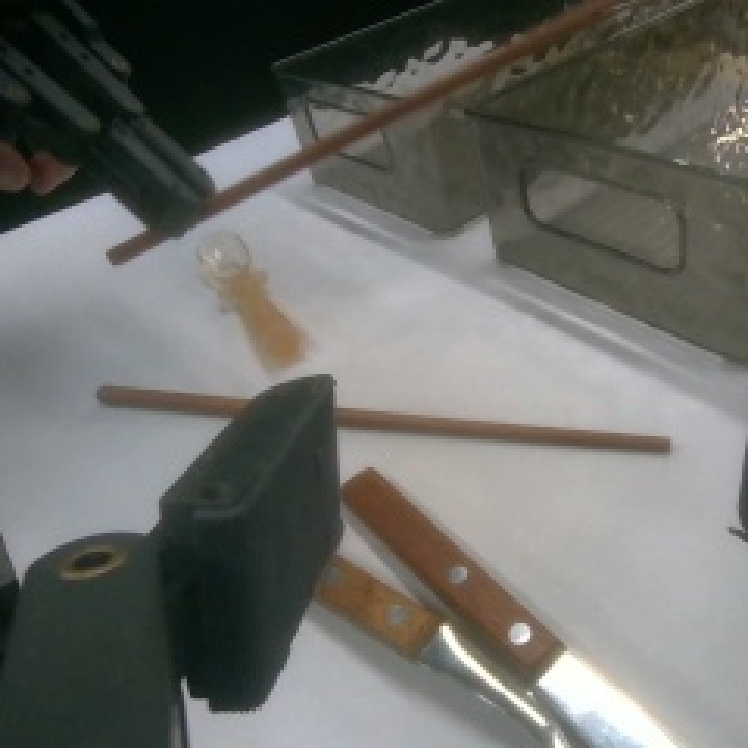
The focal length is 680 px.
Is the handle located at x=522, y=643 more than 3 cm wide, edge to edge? No
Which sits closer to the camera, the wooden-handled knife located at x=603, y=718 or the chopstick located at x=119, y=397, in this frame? The wooden-handled knife
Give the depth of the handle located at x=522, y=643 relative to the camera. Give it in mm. Roughly 174 mm
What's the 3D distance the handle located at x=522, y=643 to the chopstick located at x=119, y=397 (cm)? Roughly 22.6 cm
